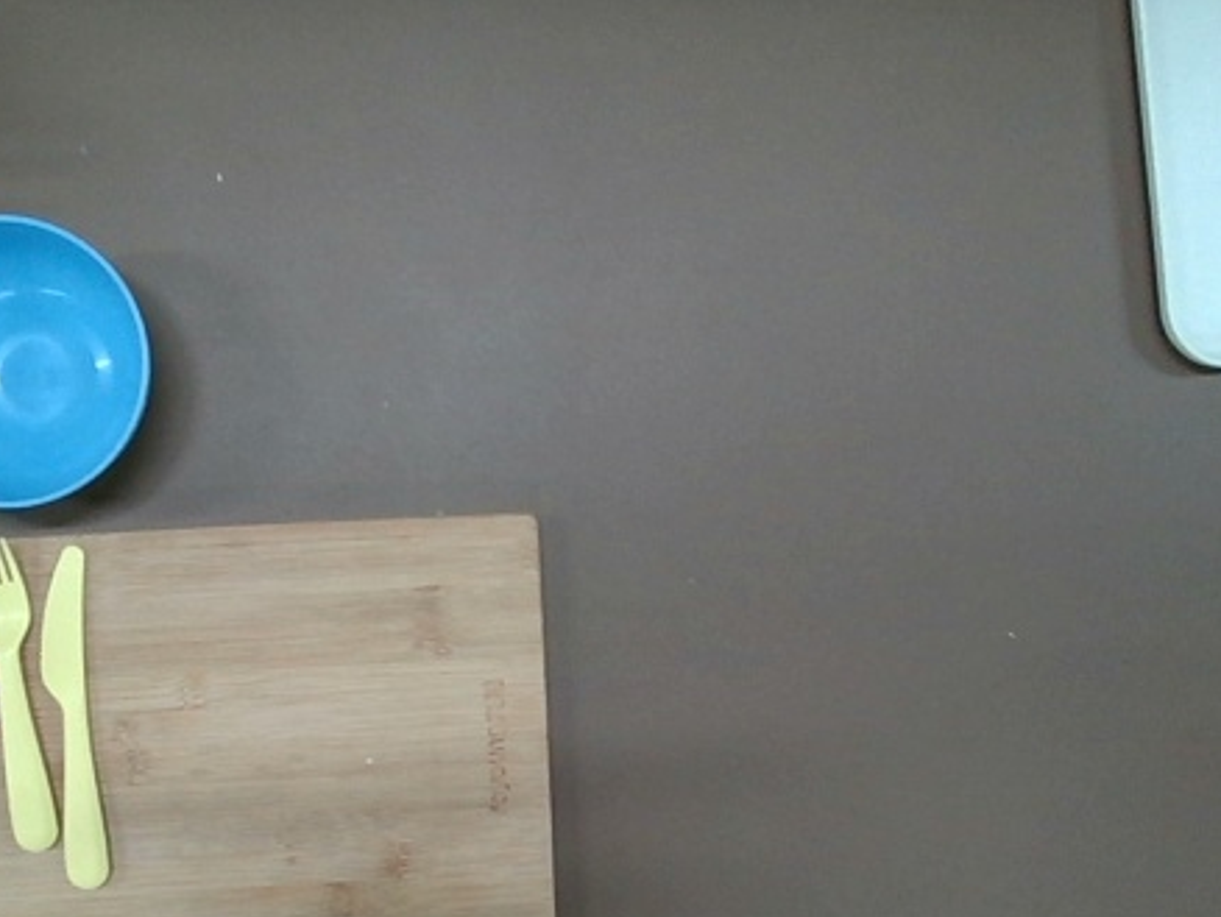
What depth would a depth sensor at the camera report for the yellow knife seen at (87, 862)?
54.7 cm
